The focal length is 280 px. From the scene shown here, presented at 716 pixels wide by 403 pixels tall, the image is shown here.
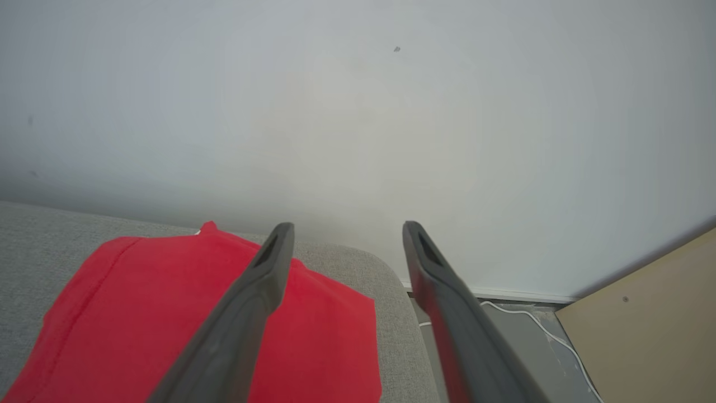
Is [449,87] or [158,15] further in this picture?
[449,87]

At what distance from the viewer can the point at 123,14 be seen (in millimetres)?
232

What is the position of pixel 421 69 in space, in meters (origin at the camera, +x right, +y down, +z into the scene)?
(0.070, -0.143, 0.298)

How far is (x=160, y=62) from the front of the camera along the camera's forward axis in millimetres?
272

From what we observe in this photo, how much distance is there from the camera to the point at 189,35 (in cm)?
25.5

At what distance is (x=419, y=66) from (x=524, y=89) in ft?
0.470

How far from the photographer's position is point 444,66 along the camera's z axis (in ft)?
0.983

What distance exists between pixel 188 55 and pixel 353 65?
16.6 cm

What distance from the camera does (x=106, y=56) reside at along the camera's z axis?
0.852ft

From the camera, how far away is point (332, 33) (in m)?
0.266

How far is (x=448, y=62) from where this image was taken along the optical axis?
29.8 cm

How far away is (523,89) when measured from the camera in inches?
13.06

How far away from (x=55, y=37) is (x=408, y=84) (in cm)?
34.6

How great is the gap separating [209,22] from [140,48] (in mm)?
77

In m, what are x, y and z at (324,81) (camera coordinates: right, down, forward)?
(-0.035, -0.130, 0.301)
